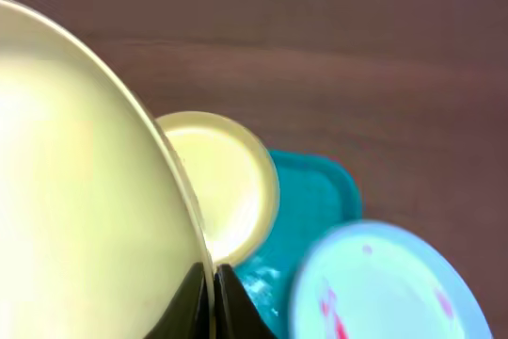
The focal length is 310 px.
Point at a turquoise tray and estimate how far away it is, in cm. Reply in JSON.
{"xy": [312, 192], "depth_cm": 35.3}
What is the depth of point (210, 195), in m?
0.343
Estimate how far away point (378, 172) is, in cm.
37.5
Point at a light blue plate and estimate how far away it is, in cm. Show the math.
Location: (383, 283)
Endpoints: (294, 279), (462, 279)
Apparent size = 462 - 294 = 168 px
Actual size ≈ 15.7 cm
Distance from the camera = focal length * actual size / apparent size = 310 * 15.7 / 168 = 29.0 cm
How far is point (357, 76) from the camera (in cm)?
46.3
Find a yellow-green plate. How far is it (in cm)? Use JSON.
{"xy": [45, 189], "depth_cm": 13.1}
